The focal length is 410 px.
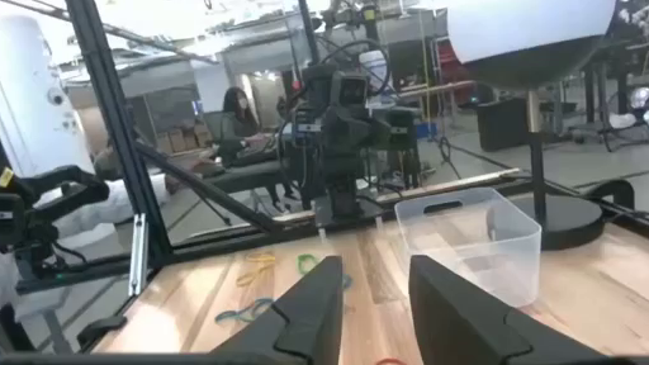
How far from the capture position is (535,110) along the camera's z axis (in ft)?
1.82

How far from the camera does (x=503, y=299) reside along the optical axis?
1.353 feet

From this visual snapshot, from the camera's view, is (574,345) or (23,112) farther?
(23,112)

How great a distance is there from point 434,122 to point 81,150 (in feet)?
10.11

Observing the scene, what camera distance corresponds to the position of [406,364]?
1.233 ft

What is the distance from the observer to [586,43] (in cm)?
47.0

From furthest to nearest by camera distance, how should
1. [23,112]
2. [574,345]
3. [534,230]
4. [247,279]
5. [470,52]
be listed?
[23,112], [247,279], [470,52], [534,230], [574,345]

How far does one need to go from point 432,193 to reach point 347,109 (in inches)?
12.51

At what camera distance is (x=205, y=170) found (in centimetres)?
132.4

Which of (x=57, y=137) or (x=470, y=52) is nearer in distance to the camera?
(x=470, y=52)

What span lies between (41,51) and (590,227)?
4015mm

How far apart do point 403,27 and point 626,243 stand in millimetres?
3425

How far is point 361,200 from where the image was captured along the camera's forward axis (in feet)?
2.68

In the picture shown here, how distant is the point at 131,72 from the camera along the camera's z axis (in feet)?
12.40

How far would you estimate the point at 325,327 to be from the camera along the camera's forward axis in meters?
0.07

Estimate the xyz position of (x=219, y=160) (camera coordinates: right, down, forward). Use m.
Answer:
(-0.357, -0.075, 1.431)

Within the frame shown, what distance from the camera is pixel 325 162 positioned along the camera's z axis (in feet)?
2.44

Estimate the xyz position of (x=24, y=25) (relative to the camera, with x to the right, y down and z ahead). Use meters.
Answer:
(-2.322, -1.211, 3.305)

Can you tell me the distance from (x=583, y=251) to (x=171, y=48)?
3885 mm

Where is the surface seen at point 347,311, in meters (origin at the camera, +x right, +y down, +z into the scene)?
(0.028, 0.154, 0.487)

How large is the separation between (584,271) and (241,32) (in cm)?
376.2

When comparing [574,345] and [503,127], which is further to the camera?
[503,127]

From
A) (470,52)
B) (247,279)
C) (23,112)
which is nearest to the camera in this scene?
(470,52)
